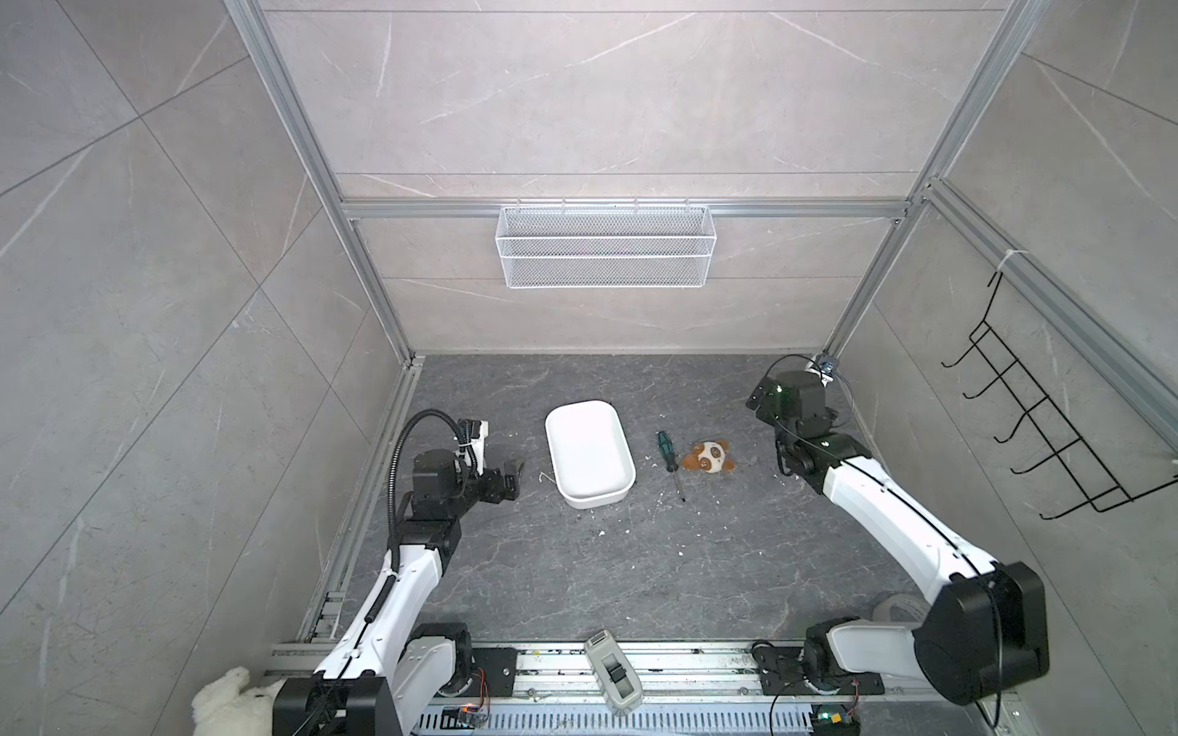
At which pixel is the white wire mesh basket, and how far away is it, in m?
(534, 251), 0.900 m
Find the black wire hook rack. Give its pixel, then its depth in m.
(988, 338), 0.778 m
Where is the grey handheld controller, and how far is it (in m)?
(612, 667), 0.718 m
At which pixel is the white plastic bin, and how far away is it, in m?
(593, 462), 1.013 m
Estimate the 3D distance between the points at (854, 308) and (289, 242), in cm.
125.2
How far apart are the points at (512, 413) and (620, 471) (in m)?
0.308
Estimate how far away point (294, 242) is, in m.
0.822
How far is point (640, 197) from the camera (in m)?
0.929
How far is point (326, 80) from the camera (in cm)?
76.6
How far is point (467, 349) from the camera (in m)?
1.246
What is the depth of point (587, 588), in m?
0.840
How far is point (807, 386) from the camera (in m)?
0.617
